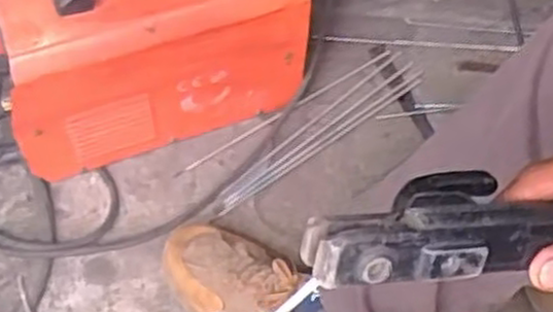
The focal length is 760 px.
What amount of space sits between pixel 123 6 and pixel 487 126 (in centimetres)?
37.9

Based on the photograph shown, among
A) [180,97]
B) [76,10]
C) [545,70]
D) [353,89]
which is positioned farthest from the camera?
[353,89]

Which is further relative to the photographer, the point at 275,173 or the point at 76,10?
the point at 275,173

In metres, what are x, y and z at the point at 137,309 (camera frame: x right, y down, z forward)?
(-0.150, 0.166, 0.806)

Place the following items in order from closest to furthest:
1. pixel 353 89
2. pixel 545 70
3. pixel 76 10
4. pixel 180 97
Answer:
pixel 545 70
pixel 76 10
pixel 180 97
pixel 353 89

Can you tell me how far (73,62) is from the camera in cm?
72.9

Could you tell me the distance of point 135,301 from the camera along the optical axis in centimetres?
81.1

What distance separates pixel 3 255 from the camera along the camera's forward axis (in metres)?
0.836

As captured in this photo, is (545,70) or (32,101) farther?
(32,101)

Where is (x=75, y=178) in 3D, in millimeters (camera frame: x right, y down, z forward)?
(-235, 27, 878)

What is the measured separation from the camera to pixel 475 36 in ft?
3.268

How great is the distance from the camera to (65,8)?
73.5cm

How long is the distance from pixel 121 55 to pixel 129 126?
0.118 meters

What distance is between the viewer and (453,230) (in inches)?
12.56

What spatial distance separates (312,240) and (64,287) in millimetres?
575

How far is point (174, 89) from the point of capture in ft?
2.677

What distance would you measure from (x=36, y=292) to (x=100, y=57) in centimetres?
27.5

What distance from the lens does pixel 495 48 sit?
987 mm

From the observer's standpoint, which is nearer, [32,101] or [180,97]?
[32,101]

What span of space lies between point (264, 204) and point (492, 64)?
34.3 cm

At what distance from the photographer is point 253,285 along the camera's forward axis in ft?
2.420

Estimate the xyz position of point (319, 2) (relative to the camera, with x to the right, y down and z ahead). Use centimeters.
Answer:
(5.4, -19.3, 96.9)

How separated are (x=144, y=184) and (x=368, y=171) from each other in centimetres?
26.7
